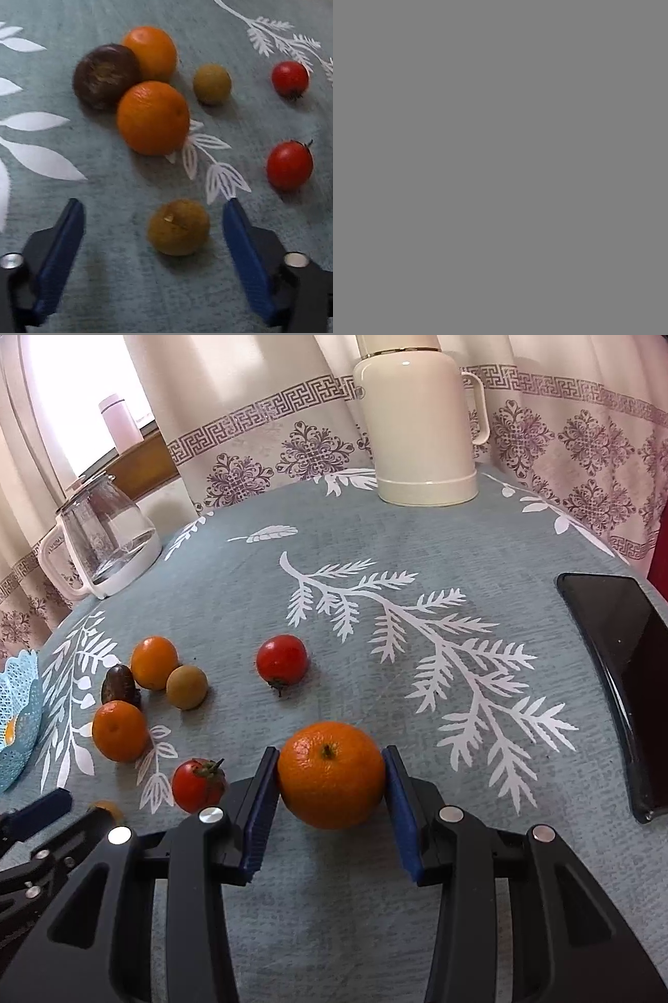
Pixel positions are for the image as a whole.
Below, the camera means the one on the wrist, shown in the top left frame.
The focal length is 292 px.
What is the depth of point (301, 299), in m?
0.057
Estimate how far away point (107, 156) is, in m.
0.160
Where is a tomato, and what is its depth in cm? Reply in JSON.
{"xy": [288, 165], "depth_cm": 14.4}
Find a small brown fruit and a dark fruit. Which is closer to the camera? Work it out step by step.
Small brown fruit: at (178, 226), depth ≈ 11.7 cm
Dark fruit: at (106, 77), depth ≈ 16.7 cm
Compare the depths: 11.7 < 16.7
Closer: small brown fruit
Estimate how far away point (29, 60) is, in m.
0.205
